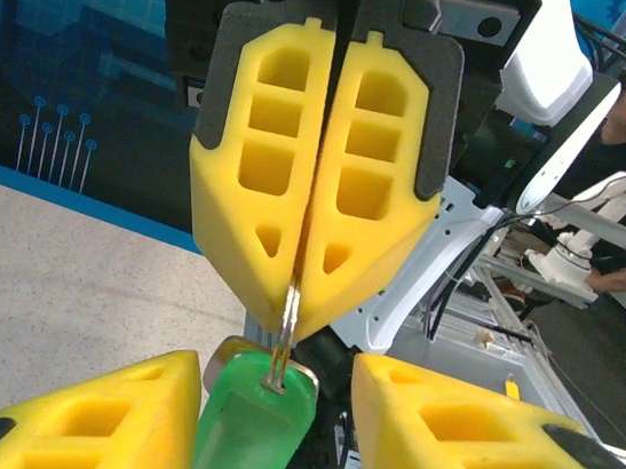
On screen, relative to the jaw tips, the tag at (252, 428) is lower.
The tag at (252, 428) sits 1.1 centimeters from the gripper's fingertips.
